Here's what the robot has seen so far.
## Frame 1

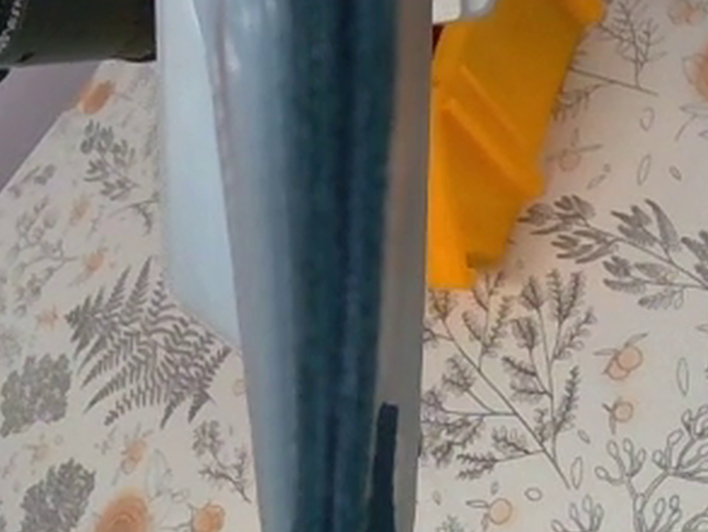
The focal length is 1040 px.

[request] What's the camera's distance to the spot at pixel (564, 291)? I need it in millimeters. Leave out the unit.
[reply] 397
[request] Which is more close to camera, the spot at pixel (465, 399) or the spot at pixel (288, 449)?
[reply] spot at pixel (288, 449)
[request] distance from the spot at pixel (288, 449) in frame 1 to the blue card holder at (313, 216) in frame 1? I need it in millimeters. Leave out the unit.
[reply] 15
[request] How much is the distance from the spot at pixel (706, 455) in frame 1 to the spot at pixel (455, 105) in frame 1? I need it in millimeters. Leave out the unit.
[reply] 148
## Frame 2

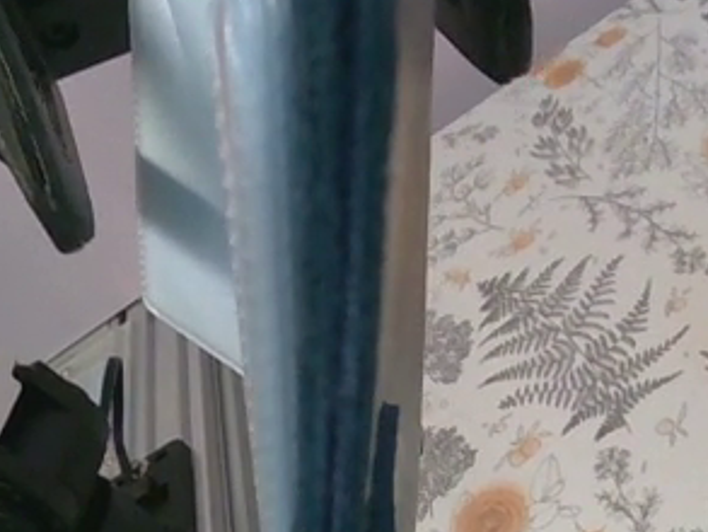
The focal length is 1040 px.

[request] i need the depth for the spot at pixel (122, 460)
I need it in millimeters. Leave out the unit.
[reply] 654
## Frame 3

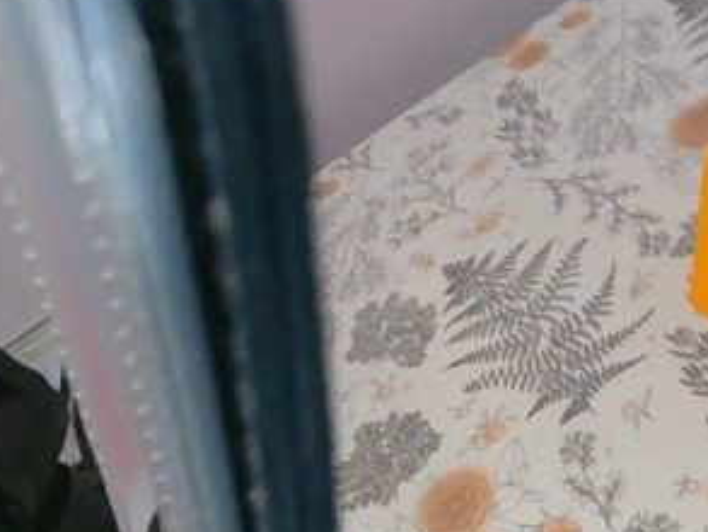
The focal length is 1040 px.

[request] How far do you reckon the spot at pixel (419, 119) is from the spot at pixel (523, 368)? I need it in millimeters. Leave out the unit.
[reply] 274
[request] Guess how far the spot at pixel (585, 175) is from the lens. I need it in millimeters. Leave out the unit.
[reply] 593
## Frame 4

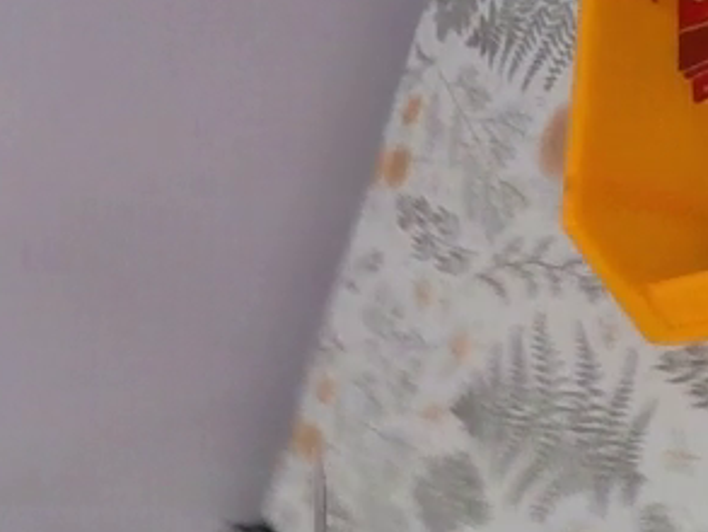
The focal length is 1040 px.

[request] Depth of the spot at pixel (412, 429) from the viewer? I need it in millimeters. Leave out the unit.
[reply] 625
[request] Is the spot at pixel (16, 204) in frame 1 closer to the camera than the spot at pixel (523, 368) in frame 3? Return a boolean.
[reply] False
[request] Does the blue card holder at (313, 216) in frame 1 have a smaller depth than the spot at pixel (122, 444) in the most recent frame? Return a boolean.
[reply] True
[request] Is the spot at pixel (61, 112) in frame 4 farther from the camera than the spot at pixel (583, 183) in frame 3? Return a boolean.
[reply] True
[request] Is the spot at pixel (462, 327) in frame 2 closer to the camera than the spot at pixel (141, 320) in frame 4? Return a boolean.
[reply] True
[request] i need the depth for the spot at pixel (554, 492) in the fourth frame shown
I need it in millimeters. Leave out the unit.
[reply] 500
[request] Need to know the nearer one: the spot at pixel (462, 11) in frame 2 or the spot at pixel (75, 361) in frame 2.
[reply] spot at pixel (462, 11) in frame 2
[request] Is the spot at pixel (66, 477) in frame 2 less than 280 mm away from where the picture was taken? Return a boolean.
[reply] False
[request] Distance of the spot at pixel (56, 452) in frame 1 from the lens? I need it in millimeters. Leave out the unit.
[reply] 542
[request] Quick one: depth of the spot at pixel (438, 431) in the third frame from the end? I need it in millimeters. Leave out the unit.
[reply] 545
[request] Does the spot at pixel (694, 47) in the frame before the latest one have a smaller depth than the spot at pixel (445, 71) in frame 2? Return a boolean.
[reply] True
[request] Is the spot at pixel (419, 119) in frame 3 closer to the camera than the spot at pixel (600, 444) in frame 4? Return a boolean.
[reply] False
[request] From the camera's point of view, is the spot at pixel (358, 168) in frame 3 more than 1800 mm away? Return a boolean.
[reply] False
